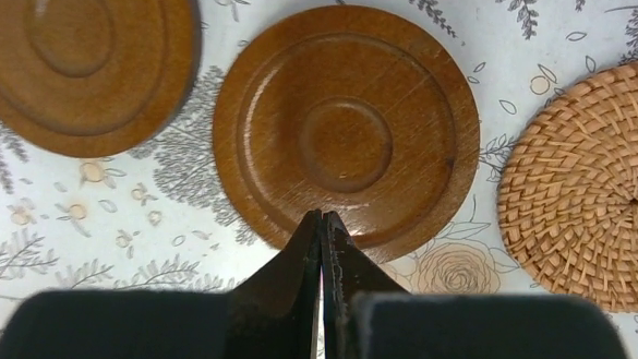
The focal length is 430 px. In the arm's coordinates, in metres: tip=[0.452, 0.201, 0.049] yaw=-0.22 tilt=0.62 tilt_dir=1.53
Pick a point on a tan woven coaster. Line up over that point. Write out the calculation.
Tan woven coaster: pixel (584, 205)
Where the gripper would land: (333, 191)
Error right in the image ≈ 0.102 m
Error up in the image ≈ -0.004 m
Image right, in the arm's axes = (cos(yaw), sin(yaw)) = (cos(-0.22), sin(-0.22)) = (0.976, -0.218)
Image up, in the arm's axes = (-sin(yaw), cos(yaw)) = (0.218, 0.976)
Move = error right · image right + error up · image up = 0.102 · (0.976, -0.218) + (-0.004) · (0.218, 0.976) = (0.099, -0.026) m
New position = tip + move = (0.452, 0.201) + (0.099, -0.026) = (0.551, 0.175) m
Distance to move = √(0.099² + (-0.026)²) = 0.102 m
Lined up to begin with (within 0.02 m)? 0.102 ≥ 0.02, so no
